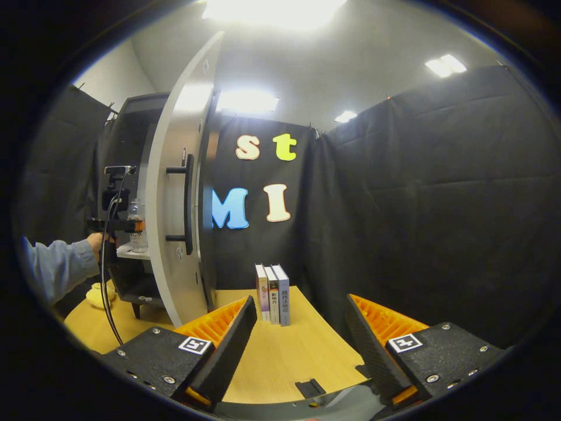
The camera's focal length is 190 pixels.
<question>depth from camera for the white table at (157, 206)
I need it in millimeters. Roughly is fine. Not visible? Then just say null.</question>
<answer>null</answer>
<question>cabinet door visible?</question>
<answer>yes</answer>
<question>Looking at this photo, what's the depth of the spot at pixel (403, 100) (millimeters)? Roughly is fine.</question>
<answer>629 mm</answer>
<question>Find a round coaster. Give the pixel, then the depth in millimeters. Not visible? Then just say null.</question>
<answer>null</answer>
